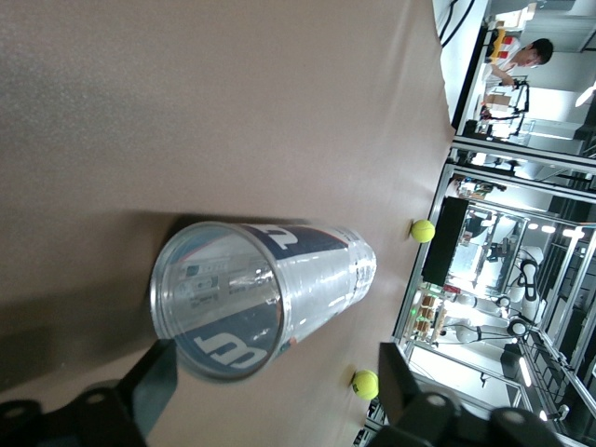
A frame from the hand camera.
Can you tell how far the can at pixel 265,284 is from the camera, in cm? Answer: 20.1 cm
What's the depth to the spot at pixel 366,22, in cm? Answer: 34.0 cm
Is the spot at pixel 149,126 nearer to the point the photo was taken from than the spot at pixel 0,333? Answer: no
i need the depth for the spot at pixel 234,185
[cm] Answer: 22.5 cm
